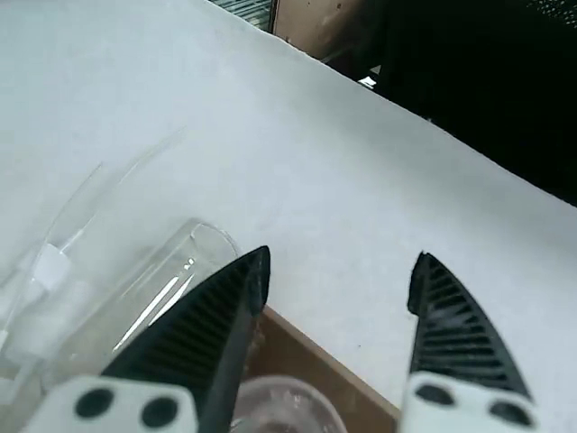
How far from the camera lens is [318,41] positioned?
1.064m

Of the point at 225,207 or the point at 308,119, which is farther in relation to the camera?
the point at 308,119

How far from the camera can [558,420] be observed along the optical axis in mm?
220

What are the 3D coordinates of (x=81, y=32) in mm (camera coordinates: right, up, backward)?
(-197, 170, -374)

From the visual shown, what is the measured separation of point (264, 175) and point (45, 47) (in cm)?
22.8

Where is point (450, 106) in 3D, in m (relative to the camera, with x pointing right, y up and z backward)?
(0.175, 0.125, -0.464)

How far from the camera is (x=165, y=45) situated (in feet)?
1.278

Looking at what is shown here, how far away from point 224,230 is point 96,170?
0.096 m

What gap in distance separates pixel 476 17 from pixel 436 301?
0.383 meters

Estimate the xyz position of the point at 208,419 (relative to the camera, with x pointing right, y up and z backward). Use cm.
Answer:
(-1.7, -4.0, -8.1)

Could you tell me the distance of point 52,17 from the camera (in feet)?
1.245

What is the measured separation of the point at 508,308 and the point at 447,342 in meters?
0.201

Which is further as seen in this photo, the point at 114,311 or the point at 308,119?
the point at 308,119

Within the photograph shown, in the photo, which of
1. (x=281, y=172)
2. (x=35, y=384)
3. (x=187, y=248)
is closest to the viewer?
(x=35, y=384)

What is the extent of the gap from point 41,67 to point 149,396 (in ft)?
1.137

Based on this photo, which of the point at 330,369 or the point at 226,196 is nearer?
the point at 330,369

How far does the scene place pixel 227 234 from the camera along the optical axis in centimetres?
25.8

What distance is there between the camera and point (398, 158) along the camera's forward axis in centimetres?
34.8

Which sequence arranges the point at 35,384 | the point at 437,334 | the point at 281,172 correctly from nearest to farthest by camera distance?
1. the point at 437,334
2. the point at 35,384
3. the point at 281,172

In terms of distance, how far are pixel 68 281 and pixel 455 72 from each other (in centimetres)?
41.3

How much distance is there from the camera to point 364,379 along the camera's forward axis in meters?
0.213

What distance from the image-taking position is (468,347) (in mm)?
91

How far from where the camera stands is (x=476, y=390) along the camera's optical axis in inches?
3.07
